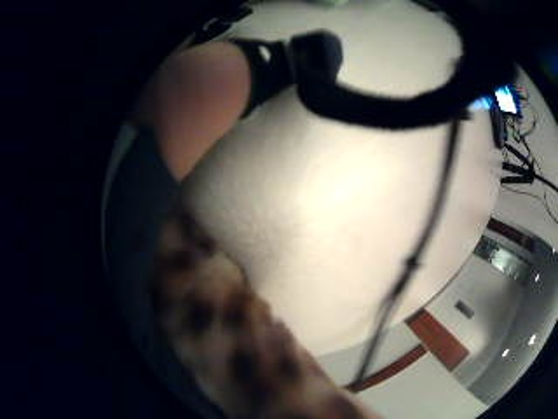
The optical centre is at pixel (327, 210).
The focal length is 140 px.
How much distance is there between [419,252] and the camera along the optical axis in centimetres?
10.8

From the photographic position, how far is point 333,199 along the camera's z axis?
2.95 inches

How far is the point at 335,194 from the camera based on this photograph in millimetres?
74

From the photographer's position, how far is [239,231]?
65 millimetres

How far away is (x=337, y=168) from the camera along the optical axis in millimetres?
70

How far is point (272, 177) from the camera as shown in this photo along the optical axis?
0.206 ft

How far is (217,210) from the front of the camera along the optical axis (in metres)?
0.058
